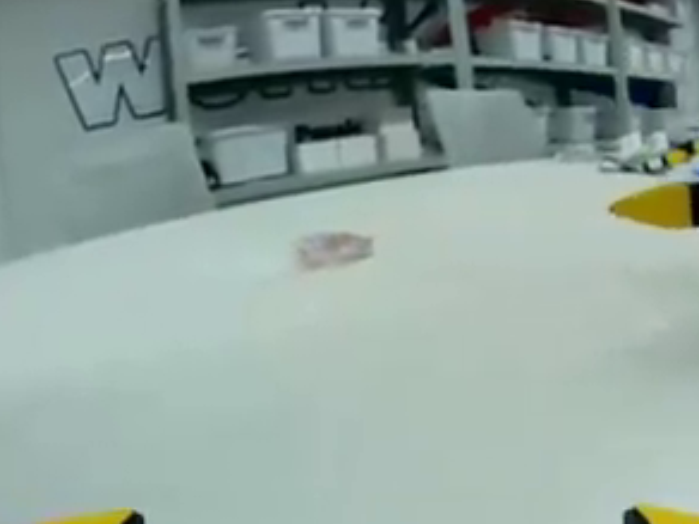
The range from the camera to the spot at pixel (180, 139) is 1.46 m.
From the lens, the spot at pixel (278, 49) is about 2.22 m away.
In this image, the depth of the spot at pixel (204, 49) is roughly 2.24 m.
